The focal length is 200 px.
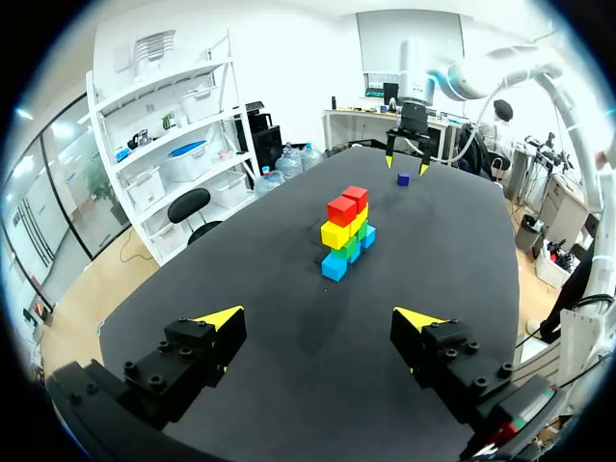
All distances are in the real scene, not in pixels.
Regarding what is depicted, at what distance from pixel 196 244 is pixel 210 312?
0.694ft

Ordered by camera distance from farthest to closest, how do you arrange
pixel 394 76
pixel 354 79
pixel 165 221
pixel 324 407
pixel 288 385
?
pixel 354 79 → pixel 394 76 → pixel 165 221 → pixel 288 385 → pixel 324 407

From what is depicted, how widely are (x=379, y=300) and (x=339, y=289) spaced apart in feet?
0.212

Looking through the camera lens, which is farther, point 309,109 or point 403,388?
point 309,109

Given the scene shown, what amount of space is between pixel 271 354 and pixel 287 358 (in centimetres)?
2.4

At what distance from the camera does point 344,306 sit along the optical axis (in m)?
0.283

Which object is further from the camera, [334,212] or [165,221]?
[165,221]

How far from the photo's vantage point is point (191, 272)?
0.371m

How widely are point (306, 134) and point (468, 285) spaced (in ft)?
9.206

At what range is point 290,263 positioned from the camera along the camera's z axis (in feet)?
1.197

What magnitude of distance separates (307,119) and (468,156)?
2.181 metres

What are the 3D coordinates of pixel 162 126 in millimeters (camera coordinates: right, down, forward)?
(-1177, -837, 1156)

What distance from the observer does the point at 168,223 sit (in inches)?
54.82

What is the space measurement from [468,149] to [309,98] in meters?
2.201

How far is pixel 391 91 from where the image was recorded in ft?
7.338

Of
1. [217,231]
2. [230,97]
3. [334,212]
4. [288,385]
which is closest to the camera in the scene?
[288,385]

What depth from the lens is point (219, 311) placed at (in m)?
0.296

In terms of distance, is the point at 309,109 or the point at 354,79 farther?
the point at 354,79

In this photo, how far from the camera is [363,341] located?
0.768 ft

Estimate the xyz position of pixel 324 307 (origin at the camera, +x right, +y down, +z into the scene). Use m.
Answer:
(0.024, 0.113, 0.286)

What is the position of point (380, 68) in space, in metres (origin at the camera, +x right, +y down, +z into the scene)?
(1.127, -2.652, 2.362)

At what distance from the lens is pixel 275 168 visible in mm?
1997

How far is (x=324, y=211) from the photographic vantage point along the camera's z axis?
482 mm
